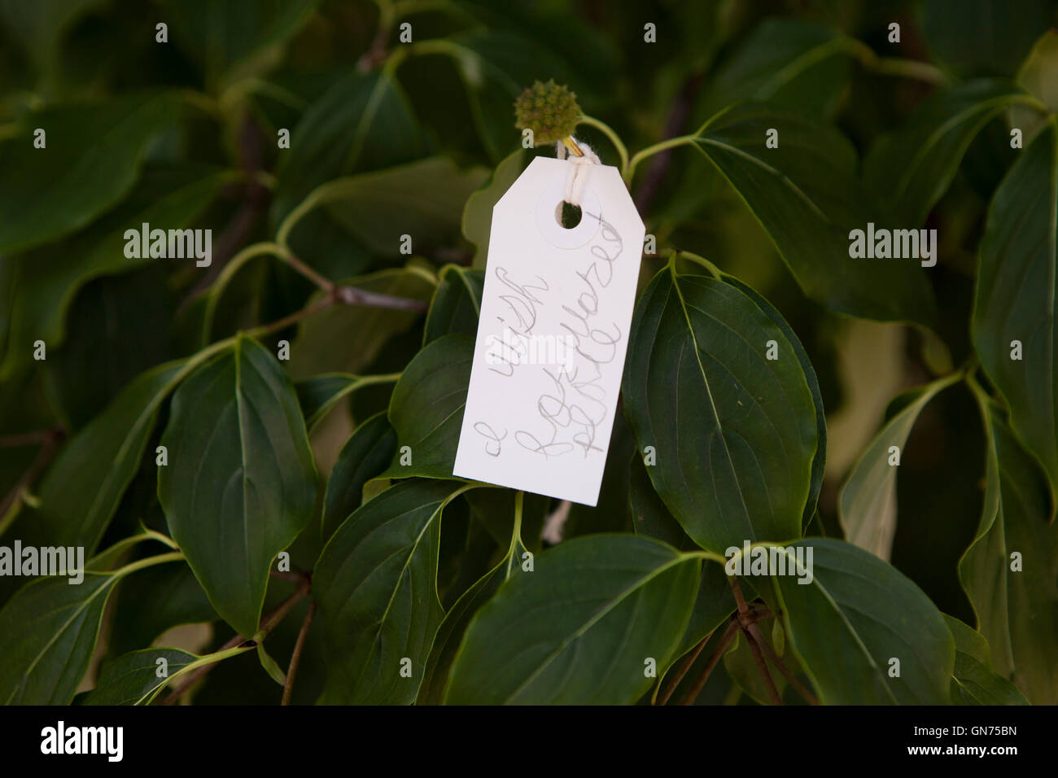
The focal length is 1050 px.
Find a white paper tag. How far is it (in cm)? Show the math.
Position in the image: (551, 334)
Endpoints: (526, 490), (570, 163)
Size in the image = √((570 - 526)² + (490 - 163)²) = 330 px
Physical size ≈ 8.1 cm
Depth = focal length · physical size / size in the image = 1050 · 8.1 / 330 = 25.8 cm
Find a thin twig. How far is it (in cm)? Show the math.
Position in the image: (297, 653)
Endpoints: (282, 704), (313, 600)
Size in the image = √((313 - 282)² + (704 - 600)²) = 109 px
Physical size ≈ 2.8 cm
Depth = focal length · physical size / size in the image = 1050 · 2.8 / 109 = 27.0 cm
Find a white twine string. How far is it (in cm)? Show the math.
Position in the image: (578, 171)
Endpoints: (574, 204), (580, 141)
Size in the image = √((580 - 574)² + (204 - 141)²) = 63 px
Physical size ≈ 1.5 cm
Depth = focal length · physical size / size in the image = 1050 · 1.5 / 63 = 25.0 cm
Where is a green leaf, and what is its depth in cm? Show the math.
Position in the image: (236, 478)
Endpoints: (236, 630), (240, 335)
Size in the image = √((240 - 236)² + (630 - 335)²) = 295 px
Physical size ≈ 7.9 cm
Depth = focal length · physical size / size in the image = 1050 · 7.9 / 295 = 28.1 cm
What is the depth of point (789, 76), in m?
0.367
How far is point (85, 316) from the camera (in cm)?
36.7
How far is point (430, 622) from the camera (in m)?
0.259
